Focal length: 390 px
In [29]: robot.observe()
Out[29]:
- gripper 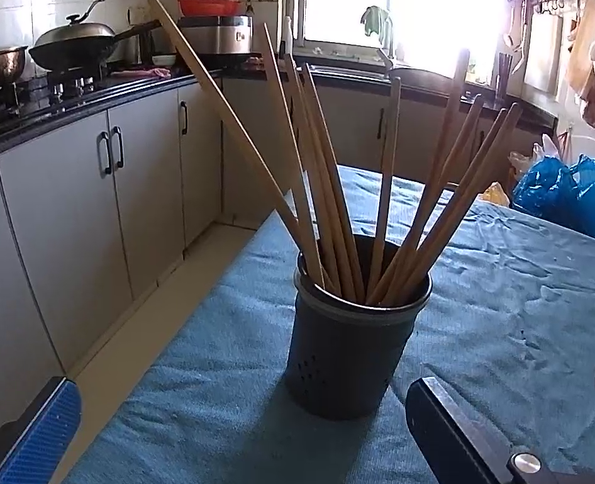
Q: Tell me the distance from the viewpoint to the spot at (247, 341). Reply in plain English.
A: The camera's distance to the spot at (247, 341) comes out to 29.3 cm.
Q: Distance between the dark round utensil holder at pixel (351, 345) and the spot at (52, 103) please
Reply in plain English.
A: Between the dark round utensil holder at pixel (351, 345) and the spot at (52, 103), the distance is 101.3 cm.
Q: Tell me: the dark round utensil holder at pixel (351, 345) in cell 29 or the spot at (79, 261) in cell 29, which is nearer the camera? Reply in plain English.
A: Out of the dark round utensil holder at pixel (351, 345) in cell 29 and the spot at (79, 261) in cell 29, closest to the camera is the dark round utensil holder at pixel (351, 345) in cell 29.
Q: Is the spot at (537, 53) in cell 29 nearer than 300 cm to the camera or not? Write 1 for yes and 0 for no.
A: 1
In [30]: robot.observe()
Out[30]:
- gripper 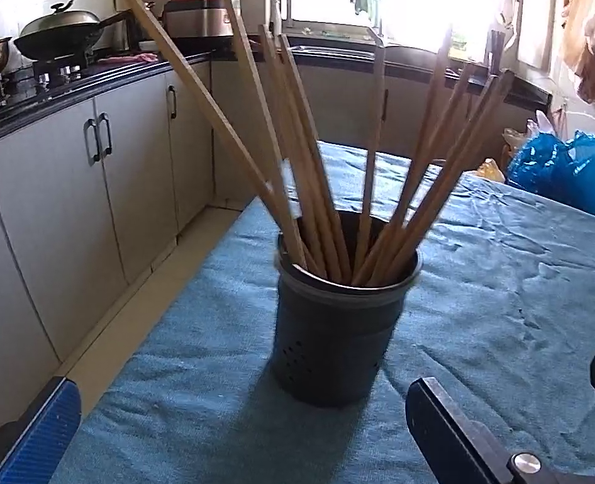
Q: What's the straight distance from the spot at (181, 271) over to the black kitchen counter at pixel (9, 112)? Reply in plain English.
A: Between the spot at (181, 271) and the black kitchen counter at pixel (9, 112), the distance is 91.7 cm.
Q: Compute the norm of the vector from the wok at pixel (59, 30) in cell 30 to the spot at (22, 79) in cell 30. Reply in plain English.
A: Measured in 3D, the distance from the wok at pixel (59, 30) in cell 30 to the spot at (22, 79) in cell 30 is 25.9 cm.
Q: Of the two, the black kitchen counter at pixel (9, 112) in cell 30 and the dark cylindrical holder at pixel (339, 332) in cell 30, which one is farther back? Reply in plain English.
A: For the black kitchen counter at pixel (9, 112) in cell 30 versus the dark cylindrical holder at pixel (339, 332) in cell 30, the deeper object is the black kitchen counter.
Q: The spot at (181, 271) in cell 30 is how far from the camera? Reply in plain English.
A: From where the picture was taken, the spot at (181, 271) in cell 30 is about 145.3 cm away.
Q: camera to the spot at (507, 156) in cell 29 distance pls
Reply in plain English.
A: Relative to the camera, the spot at (507, 156) in cell 29 sits at a depth of 138.0 cm.
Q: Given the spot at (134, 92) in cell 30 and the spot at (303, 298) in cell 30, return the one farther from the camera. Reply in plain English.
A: Of the two, the spot at (134, 92) in cell 30 and the spot at (303, 298) in cell 30, the farther is the spot at (134, 92) in cell 30.
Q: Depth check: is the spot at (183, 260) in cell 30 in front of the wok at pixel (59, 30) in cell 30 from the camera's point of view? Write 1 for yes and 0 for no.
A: 0
